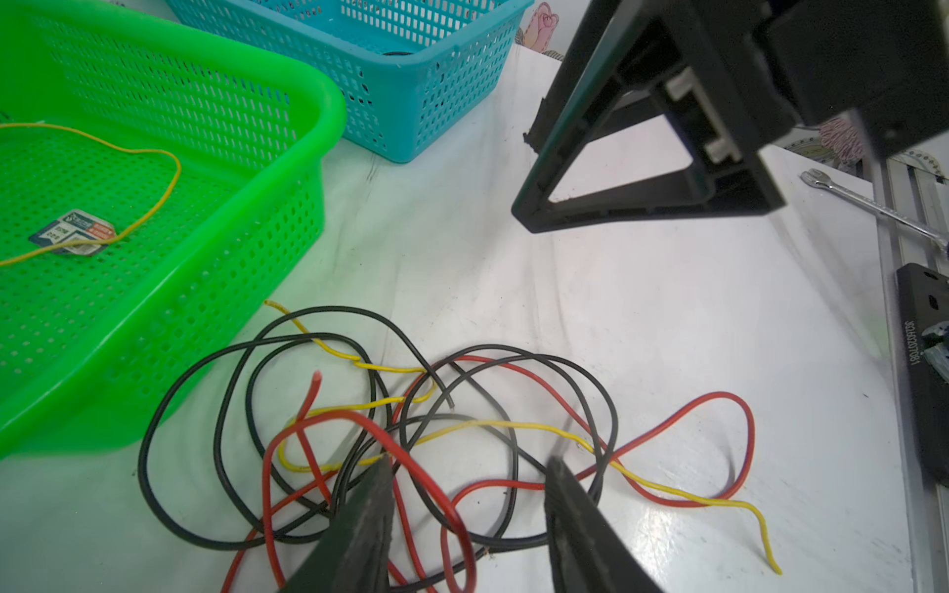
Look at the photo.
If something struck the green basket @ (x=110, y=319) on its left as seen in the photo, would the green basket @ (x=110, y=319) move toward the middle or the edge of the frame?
the middle

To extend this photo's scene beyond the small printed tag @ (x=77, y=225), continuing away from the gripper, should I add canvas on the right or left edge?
left

